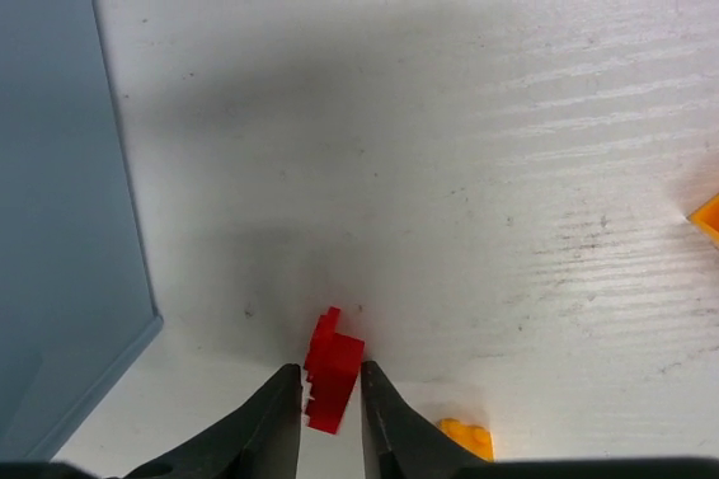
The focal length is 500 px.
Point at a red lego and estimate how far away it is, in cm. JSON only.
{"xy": [333, 362], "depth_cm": 13.8}
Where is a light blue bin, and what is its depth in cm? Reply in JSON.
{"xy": [47, 311], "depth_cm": 10.3}
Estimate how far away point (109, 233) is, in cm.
12.4
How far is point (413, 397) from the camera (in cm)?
15.4
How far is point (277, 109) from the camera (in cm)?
11.8
